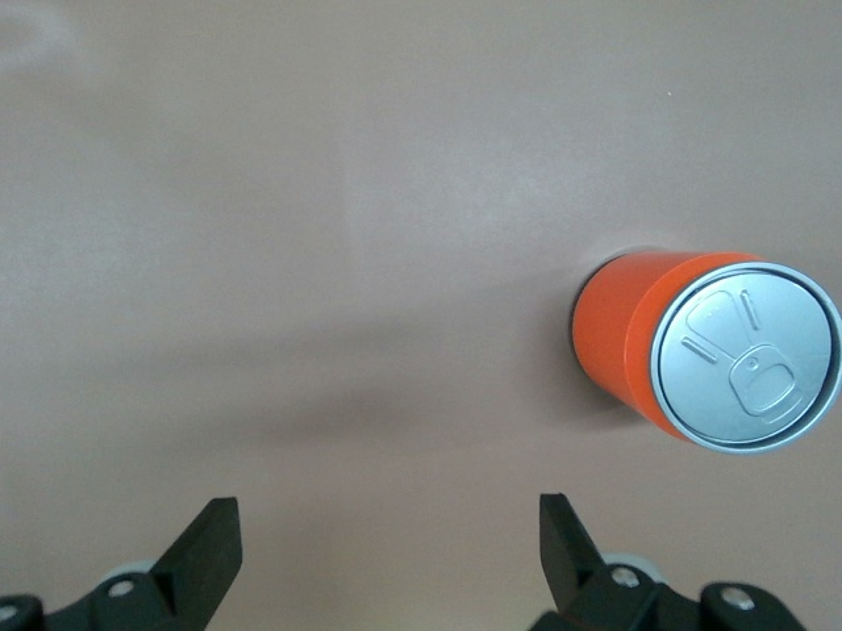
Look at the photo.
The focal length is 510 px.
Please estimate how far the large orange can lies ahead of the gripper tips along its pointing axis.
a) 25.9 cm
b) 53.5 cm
a
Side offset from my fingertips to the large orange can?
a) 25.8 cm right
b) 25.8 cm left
a
